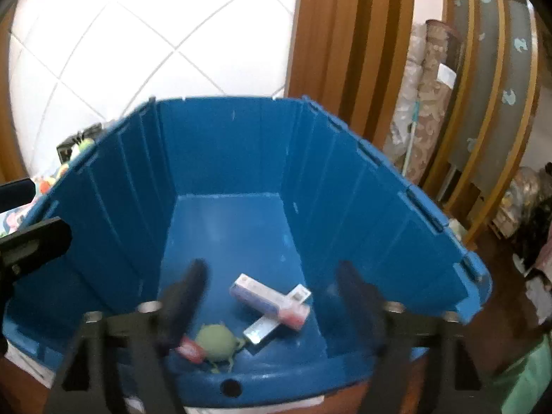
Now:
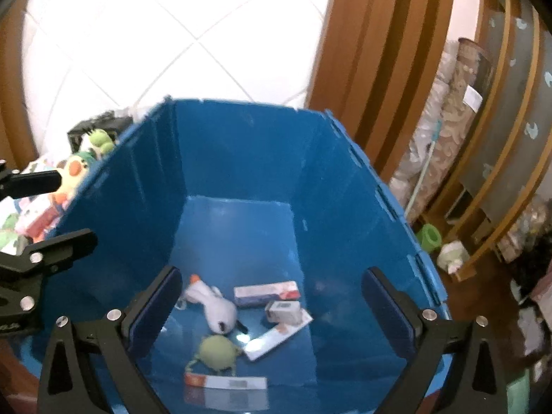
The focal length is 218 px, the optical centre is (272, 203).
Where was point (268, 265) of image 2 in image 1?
[264, 252]
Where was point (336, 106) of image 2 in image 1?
[313, 95]
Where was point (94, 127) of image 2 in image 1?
[82, 137]
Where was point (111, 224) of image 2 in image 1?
[102, 205]
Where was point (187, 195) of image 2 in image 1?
[177, 195]
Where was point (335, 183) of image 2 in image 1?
[319, 157]
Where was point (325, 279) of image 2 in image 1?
[322, 252]
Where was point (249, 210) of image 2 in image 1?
[239, 203]
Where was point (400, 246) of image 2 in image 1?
[390, 188]
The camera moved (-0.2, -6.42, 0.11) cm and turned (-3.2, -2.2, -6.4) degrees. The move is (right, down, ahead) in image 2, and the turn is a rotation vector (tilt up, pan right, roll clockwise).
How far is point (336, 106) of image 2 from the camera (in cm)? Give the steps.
Same point in image 1: (313, 95)
Lens distortion: too large to triangulate
Estimated depth ≈ 71.8 cm
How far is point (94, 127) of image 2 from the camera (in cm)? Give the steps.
Same point in image 1: (82, 137)
Lens distortion: too large to triangulate
Estimated depth ≈ 54.5 cm
